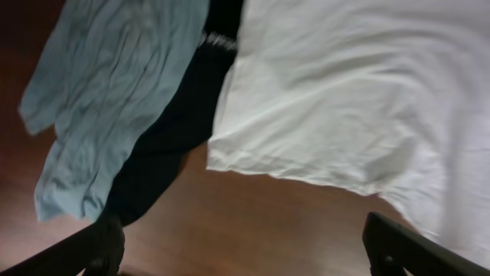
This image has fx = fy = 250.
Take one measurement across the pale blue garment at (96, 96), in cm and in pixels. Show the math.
Physical size ≈ 21.0 cm
Endpoints: (36, 68), (151, 123)
Size in the image = √((151 - 36)² + (123 - 68)²) = 127 px
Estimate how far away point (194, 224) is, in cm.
41.4
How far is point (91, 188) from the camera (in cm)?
38.1
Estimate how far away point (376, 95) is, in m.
0.372
